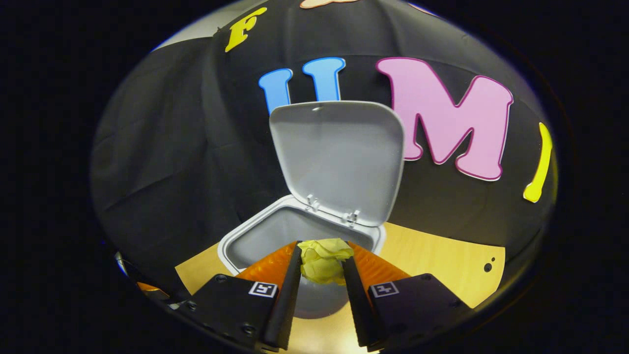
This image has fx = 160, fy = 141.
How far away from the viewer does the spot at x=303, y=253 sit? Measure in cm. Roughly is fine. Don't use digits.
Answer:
twelve centimetres
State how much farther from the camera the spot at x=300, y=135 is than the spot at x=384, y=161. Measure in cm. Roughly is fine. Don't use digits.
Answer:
three centimetres
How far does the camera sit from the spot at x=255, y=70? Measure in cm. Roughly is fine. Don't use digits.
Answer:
thirty-seven centimetres
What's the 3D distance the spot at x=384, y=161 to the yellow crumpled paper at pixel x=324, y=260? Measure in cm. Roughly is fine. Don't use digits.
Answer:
thirteen centimetres
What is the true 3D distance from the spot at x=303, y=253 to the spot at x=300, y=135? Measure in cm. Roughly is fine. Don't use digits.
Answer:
fifteen centimetres
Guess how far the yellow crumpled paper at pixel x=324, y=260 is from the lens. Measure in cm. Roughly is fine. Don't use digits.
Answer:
eleven centimetres
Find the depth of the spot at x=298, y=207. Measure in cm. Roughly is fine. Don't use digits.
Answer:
twenty-nine centimetres
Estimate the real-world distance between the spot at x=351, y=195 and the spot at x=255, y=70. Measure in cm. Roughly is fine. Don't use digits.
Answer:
fifty-four centimetres
